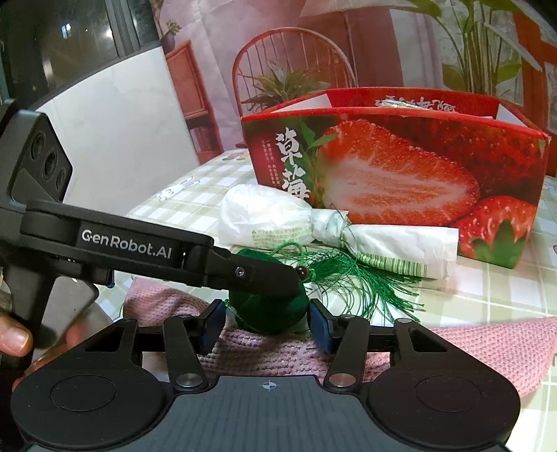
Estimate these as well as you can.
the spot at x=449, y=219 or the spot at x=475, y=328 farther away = spot at x=449, y=219
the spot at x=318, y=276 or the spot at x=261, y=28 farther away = spot at x=261, y=28
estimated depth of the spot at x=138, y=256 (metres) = 0.09
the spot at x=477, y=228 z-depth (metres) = 0.17
